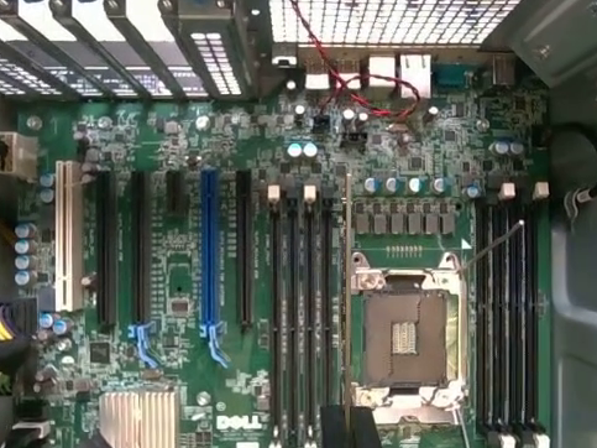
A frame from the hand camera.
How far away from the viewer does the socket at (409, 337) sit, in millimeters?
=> 291 mm
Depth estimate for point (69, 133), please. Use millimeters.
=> 297 mm
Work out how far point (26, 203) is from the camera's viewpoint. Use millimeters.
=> 294 mm
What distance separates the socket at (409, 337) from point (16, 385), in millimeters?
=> 226 mm
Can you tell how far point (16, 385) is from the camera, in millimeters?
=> 269 mm
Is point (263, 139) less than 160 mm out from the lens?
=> No
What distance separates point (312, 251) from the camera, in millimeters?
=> 291 mm
